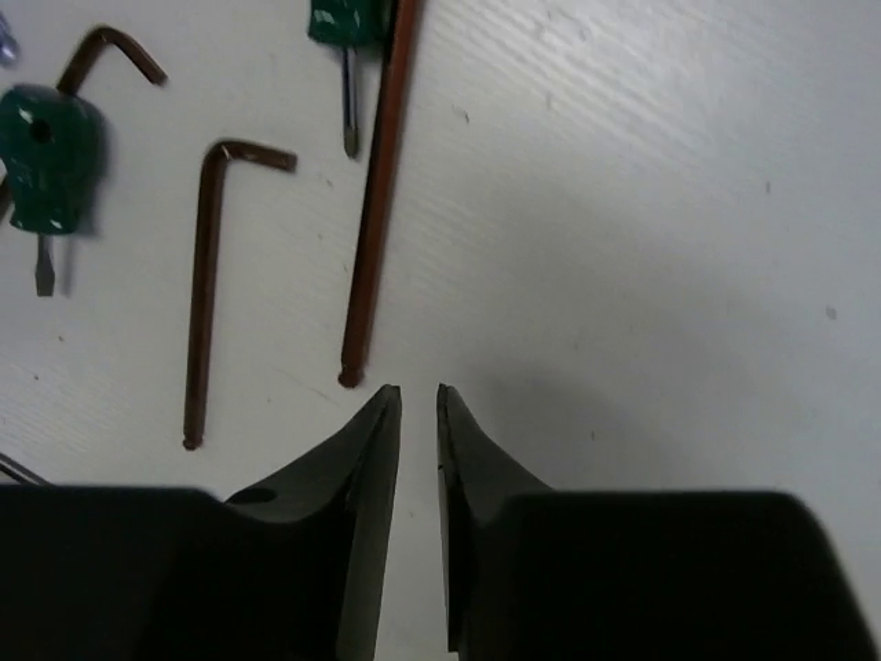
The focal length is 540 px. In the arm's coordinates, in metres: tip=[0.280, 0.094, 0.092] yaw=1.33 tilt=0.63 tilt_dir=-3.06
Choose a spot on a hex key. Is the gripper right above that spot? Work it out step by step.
Hex key: pixel (227, 150)
Spot straight below the gripper: (470, 322)
Gap right in the image ≈ -0.104 m
Gap up in the image ≈ 0.068 m
Image right, in the arm's axes = (cos(yaw), sin(yaw)) = (cos(1.33), sin(1.33)) = (0.238, 0.971)
Image up, in the arm's axes = (-sin(yaw), cos(yaw)) = (-0.971, 0.238)
Move = gap right × image right + gap up × image up = -0.104 × (0.238, 0.971) + 0.068 × (-0.971, 0.238) = (-0.091, -0.085) m
Target = tip + move = (0.280, 0.094) + (-0.091, -0.085) = (0.189, 0.009) m
Length of the move = √((-0.091)² + (-0.085)²) = 0.125 m
Lined up (within 0.02 m)? 0.125 ≥ 0.02, so no
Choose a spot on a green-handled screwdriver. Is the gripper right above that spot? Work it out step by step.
Green-handled screwdriver: pixel (347, 26)
Spot straight below the gripper: (470, 322)
Gap right in the image ≈ -0.041 m
Gap up in the image ≈ 0.107 m
Image right, in the arm's axes = (cos(yaw), sin(yaw)) = (cos(1.33), sin(1.33)) = (0.238, 0.971)
Image up, in the arm's axes = (-sin(yaw), cos(yaw)) = (-0.971, 0.238)
Move = gap right × image right + gap up × image up = -0.041 × (0.238, 0.971) + 0.107 × (-0.971, 0.238) = (-0.114, -0.014) m
Target = tip + move = (0.280, 0.094) + (-0.114, -0.014) = (0.166, 0.080) m
Length of the move = √((-0.114)² + (-0.014)²) = 0.115 m
Lined up (within 0.02 m)? 0.115 ≥ 0.02, so no
